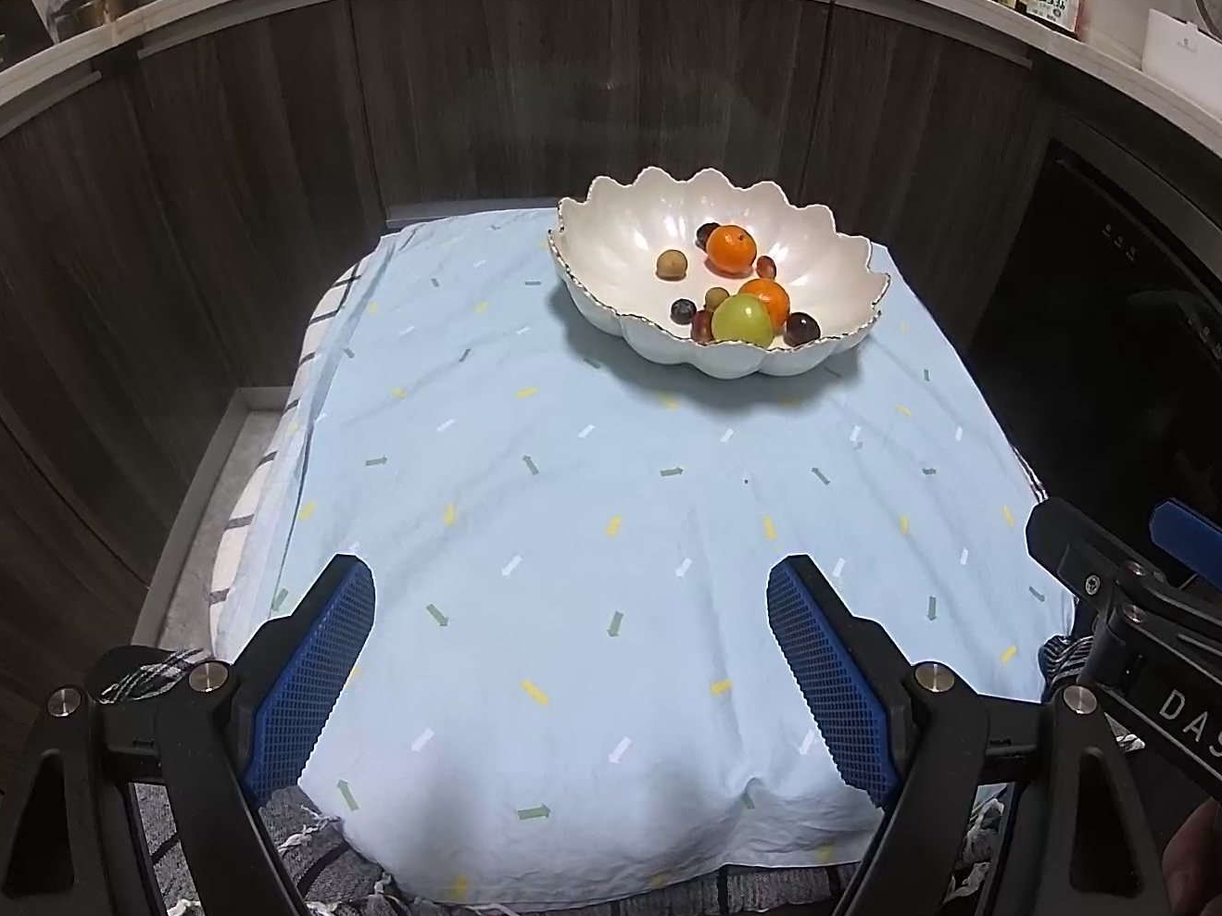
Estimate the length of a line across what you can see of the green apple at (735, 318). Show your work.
True size: about 4.6 cm
Edges: (711, 315), (772, 323)
Size in the image = sqrt((772 - 711)^2 + (323 - 315)^2) = 62 px
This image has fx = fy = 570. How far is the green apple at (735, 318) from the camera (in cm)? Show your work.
Depth = focal length * true size / size in the image = 570 * 4.6 / 62 = 42.3 cm
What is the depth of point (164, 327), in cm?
73.5
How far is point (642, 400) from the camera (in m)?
0.41
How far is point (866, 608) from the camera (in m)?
0.28
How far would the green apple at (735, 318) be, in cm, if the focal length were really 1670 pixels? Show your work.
Depth = focal length * true size / size in the image = 1670 * 4.6 / 62 = 123.9 cm
